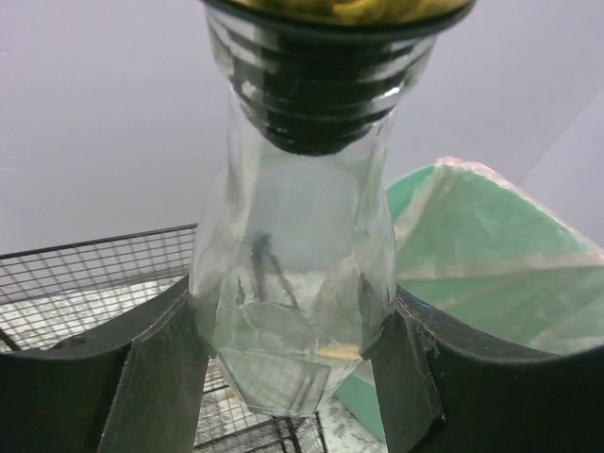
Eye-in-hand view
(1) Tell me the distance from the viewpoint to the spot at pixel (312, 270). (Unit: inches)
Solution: 3.7
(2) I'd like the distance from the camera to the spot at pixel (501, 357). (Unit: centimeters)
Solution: 6.1
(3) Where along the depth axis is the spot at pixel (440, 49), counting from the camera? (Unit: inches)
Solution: 16.0
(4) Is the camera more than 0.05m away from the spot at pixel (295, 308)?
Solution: yes
